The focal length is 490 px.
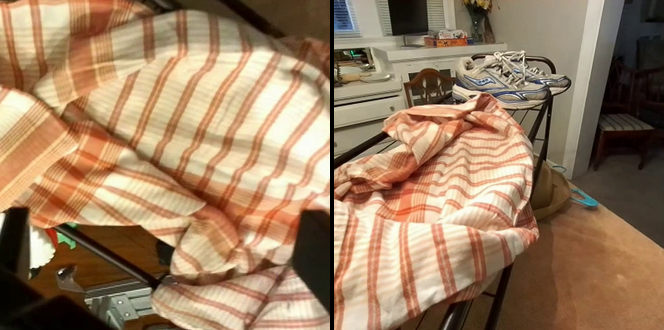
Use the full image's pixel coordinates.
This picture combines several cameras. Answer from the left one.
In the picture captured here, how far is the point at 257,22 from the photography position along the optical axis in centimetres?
61.4

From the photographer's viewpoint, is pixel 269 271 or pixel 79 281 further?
pixel 79 281

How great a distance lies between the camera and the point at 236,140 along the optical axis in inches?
19.69

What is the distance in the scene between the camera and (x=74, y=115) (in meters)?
0.480

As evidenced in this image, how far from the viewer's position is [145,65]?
17.55 inches

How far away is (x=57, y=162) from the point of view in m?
0.496

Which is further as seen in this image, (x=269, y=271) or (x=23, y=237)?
(x=269, y=271)

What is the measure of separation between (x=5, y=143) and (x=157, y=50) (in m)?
0.169

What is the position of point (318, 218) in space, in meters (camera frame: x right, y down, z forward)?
(0.044, 0.016, 0.158)

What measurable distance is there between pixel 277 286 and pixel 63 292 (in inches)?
25.94

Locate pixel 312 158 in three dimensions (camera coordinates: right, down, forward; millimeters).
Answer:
(137, -6, 511)

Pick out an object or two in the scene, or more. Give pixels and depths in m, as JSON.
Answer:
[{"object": "towel", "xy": [217, 104], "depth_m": 0.474}, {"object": "bare rack bar", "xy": [103, 255], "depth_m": 0.612}]

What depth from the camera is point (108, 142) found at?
48.4cm

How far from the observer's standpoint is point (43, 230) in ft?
3.042

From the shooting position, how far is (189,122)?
0.482m

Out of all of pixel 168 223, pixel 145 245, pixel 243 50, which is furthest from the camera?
pixel 145 245

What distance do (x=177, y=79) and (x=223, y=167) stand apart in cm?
10.8

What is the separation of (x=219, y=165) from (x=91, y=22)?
189 millimetres
